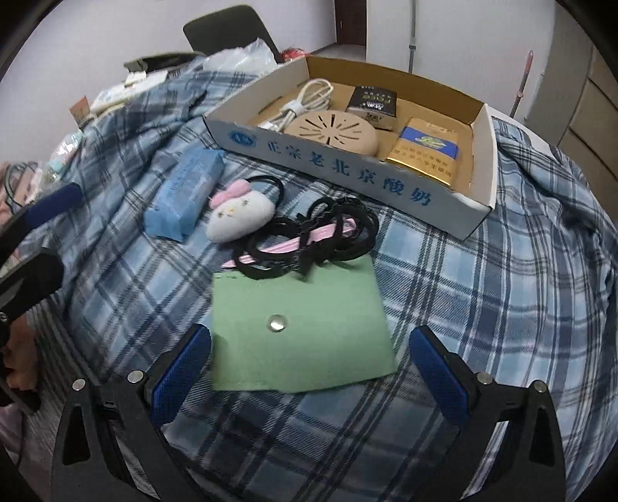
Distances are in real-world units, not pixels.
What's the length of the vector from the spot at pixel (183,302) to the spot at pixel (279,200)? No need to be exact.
9 cm.
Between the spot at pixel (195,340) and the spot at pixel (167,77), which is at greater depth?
The spot at pixel (167,77).
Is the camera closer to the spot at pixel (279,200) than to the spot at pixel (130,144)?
Yes.
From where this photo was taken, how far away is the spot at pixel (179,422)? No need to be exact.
10 cm.
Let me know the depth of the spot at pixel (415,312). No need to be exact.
12 cm.
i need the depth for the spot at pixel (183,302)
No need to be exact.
14 cm.
